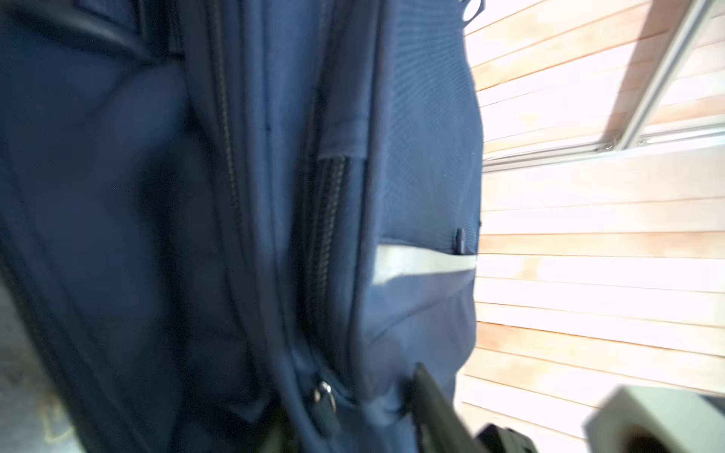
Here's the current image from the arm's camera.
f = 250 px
Query: What is the depth value of the point at (646,326)? Give it in millimeters. Digits only.
Result: 558
Query: What depth would a depth sensor at the camera report for the point at (509,424)? Give it in millimeters. Digits only.
Result: 624
Query: Give the depth of the point at (483,327) relative to the camera. Give it in millimeters. Digits only.
Result: 708
Query: camera to the point at (608,199) distance pls
Give it in millimeters. Digits only.
Result: 648
Query: Tell me which of the point at (566,414) and the point at (565,23) sits nearer to the lens.
Result: point at (565,23)
